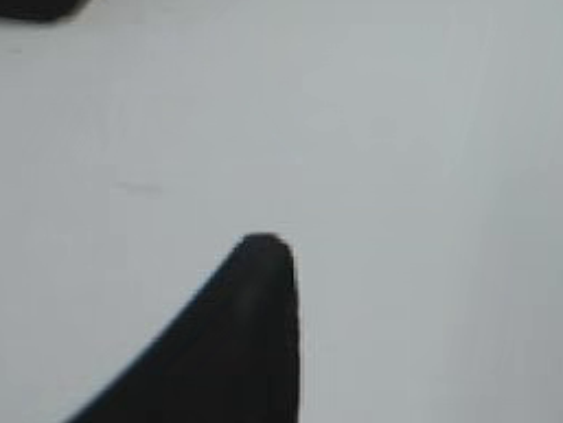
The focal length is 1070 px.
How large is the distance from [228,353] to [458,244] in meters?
0.271

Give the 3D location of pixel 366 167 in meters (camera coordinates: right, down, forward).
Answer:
(0.029, -0.015, 0.374)

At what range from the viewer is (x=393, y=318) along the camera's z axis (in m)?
0.350

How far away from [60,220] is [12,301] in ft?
0.099

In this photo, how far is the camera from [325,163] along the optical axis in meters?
0.377

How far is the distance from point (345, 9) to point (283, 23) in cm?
2.3

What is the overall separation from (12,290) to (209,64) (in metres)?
0.100

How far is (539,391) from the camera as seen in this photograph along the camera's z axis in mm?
333

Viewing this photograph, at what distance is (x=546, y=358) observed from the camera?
1.098ft

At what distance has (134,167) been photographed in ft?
1.267

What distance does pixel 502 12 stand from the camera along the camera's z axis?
0.389 m

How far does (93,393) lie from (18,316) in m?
0.039

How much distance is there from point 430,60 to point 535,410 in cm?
13.2

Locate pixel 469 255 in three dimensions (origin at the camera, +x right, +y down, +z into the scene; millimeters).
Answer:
(62, 15, 355)

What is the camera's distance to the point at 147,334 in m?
0.357

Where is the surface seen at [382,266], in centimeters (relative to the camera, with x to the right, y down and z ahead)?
(3.3, 1.8, 35.8)

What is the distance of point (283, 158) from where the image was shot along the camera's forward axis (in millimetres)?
380

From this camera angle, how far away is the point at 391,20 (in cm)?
39.3
